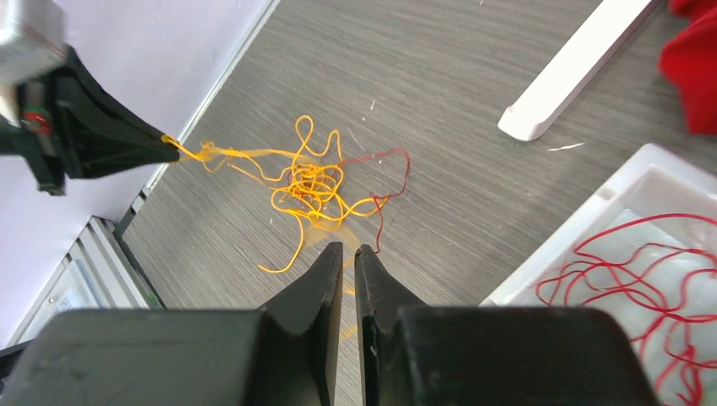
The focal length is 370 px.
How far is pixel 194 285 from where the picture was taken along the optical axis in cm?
43.2

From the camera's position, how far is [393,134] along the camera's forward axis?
0.363m

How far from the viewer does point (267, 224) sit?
40.6cm

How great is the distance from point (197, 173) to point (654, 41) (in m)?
0.494

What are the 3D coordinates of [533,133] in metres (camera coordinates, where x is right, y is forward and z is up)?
(0.139, 0.281, 0.058)

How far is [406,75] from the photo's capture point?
376mm

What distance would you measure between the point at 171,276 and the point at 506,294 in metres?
0.403

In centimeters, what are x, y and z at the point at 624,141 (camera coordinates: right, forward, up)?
(20.1, 26.8, 4.9)

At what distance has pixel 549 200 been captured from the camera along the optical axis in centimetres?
28.1

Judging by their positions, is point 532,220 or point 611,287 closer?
point 611,287

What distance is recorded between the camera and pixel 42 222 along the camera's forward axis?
0.530 meters

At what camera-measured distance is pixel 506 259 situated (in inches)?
11.17

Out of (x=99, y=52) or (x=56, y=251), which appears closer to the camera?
(x=99, y=52)

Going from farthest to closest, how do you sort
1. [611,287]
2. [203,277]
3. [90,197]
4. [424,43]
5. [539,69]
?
[90,197], [203,277], [424,43], [539,69], [611,287]

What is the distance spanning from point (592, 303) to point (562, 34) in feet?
0.739

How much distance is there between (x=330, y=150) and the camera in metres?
0.395

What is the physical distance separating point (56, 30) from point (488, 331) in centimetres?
26.3
